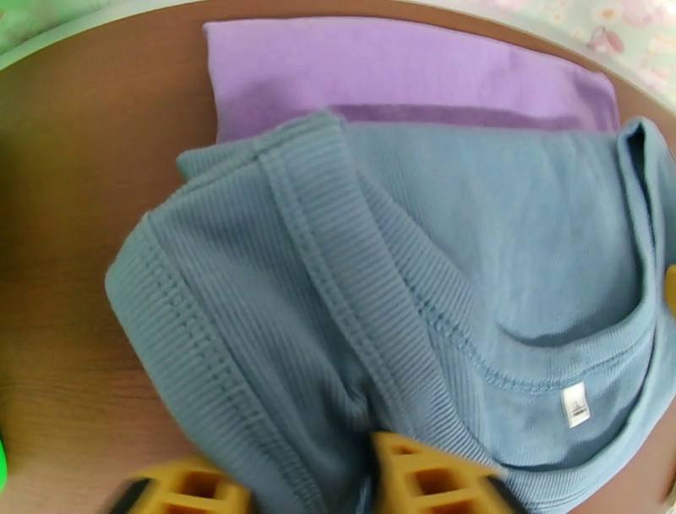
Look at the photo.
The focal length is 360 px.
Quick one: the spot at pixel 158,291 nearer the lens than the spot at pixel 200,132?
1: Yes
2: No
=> 1
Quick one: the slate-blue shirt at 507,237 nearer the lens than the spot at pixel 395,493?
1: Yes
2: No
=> 2
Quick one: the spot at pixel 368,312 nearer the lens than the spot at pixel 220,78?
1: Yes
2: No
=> 1
